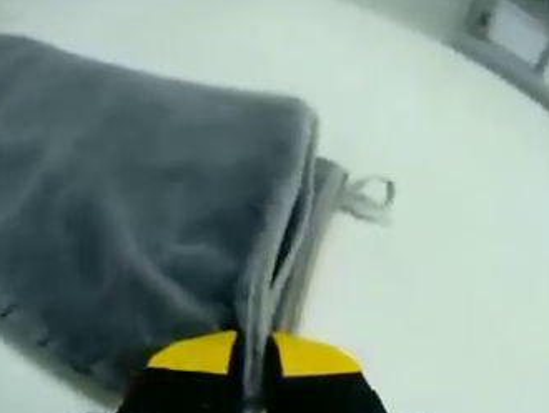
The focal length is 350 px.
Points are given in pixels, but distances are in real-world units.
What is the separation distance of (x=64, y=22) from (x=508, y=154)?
57.7 cm

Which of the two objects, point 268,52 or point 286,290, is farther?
point 268,52

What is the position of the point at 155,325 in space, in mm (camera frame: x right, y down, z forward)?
(-43, 45, 122)

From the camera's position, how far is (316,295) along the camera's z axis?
0.557 ft

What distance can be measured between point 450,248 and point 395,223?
0.04 meters

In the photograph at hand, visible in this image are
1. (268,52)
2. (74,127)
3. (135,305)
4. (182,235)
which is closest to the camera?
(135,305)

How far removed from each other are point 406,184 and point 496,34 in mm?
1961

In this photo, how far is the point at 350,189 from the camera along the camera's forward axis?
23.5 cm

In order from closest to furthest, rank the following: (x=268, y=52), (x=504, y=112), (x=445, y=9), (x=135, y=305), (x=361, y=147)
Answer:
(x=135, y=305)
(x=361, y=147)
(x=268, y=52)
(x=504, y=112)
(x=445, y=9)

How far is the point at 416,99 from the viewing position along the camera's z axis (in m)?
0.40

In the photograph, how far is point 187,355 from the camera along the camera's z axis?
0.304 ft

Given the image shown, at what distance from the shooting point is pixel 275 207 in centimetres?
16.7

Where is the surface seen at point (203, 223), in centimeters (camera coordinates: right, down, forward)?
(-3.1, 0.8, 15.4)

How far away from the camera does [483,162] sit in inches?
12.85

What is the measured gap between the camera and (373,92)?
1.213 feet

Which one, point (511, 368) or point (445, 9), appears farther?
point (445, 9)

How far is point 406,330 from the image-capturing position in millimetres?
167

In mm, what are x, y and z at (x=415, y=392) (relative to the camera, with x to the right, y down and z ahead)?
(68, 89, 142)

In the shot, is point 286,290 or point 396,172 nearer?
point 286,290

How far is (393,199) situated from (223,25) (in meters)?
0.33

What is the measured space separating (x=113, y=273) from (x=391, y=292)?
0.14 meters

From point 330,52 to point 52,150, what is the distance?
378mm

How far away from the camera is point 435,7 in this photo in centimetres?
196.3
